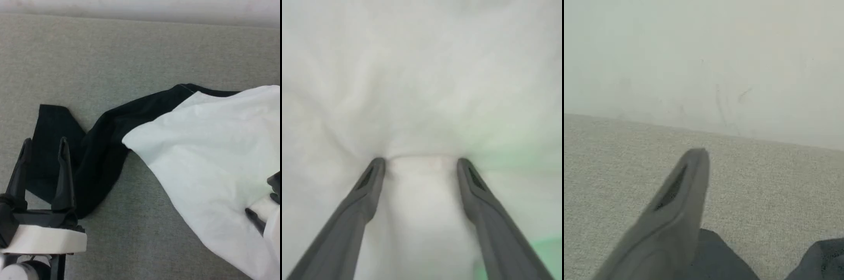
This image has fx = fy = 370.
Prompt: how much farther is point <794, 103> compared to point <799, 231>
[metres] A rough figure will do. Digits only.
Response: 0.24

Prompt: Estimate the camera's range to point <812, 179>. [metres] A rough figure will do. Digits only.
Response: 0.36

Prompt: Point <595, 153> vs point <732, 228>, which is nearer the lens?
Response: point <732, 228>

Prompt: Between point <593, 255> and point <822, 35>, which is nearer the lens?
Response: point <593, 255>

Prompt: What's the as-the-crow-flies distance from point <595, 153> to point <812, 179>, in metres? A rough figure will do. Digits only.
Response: 0.21

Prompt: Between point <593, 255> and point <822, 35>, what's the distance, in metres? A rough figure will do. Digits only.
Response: 0.36

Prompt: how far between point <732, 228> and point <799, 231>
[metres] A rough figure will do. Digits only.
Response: 0.05

